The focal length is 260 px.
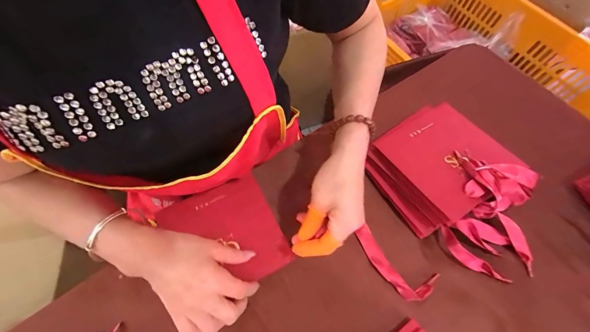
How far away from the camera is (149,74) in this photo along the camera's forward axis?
190 millimetres

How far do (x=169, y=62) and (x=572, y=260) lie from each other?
0.509m

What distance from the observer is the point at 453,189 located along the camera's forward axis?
328mm

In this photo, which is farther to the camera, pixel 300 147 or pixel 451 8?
pixel 451 8

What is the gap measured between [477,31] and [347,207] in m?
0.994

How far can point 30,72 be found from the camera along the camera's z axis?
16.1 centimetres

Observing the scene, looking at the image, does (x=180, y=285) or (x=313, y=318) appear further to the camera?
(x=313, y=318)

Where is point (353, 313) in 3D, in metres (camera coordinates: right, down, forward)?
(0.069, 0.175, 0.312)

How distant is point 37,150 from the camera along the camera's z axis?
18.4 cm

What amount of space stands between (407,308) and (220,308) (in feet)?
0.721

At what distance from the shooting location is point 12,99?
16.2 centimetres

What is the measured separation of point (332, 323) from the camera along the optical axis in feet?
0.998

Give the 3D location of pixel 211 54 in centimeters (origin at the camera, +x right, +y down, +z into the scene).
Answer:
(-5.8, -7.8, 18.5)

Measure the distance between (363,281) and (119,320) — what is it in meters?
0.294

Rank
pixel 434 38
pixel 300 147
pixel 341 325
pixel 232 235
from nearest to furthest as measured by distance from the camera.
pixel 341 325 < pixel 232 235 < pixel 300 147 < pixel 434 38

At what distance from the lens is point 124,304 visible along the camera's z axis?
31.6 cm

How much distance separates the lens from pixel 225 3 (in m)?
0.173

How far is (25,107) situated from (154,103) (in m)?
0.072

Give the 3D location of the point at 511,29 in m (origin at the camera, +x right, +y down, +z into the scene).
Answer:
(0.677, -0.429, 0.825)

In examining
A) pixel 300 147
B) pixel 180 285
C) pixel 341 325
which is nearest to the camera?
pixel 180 285

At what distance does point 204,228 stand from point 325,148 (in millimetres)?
200

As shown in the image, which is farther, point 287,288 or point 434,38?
point 434,38

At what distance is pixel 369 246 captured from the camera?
0.342m
